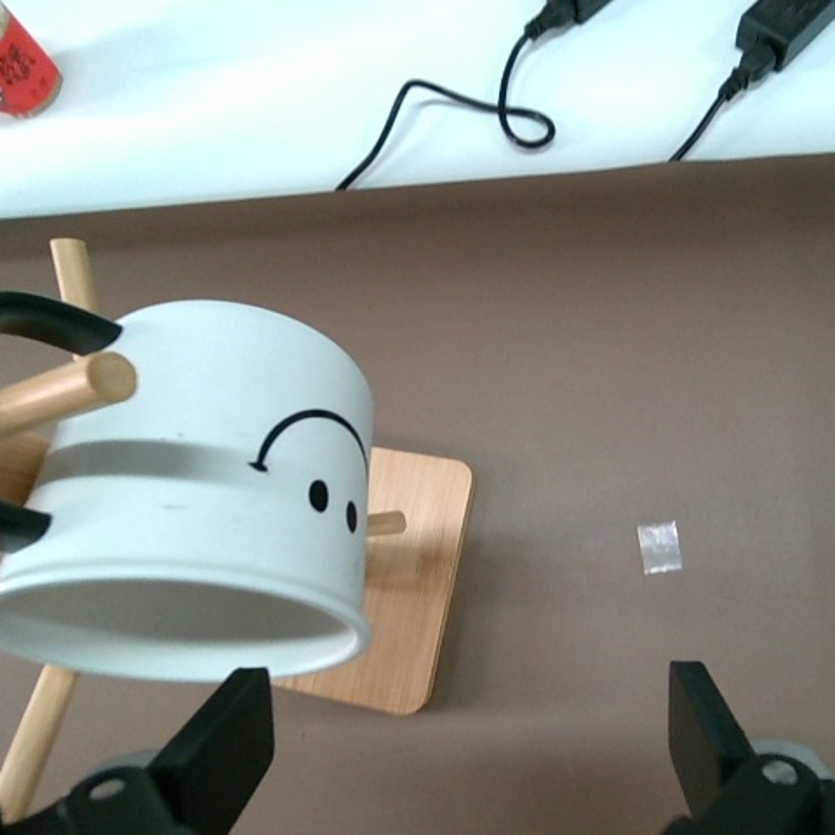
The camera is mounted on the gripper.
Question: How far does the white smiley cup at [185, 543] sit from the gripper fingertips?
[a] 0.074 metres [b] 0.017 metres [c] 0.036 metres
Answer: a

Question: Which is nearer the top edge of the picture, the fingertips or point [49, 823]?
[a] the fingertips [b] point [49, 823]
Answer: a

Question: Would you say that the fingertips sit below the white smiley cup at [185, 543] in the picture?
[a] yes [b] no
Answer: a

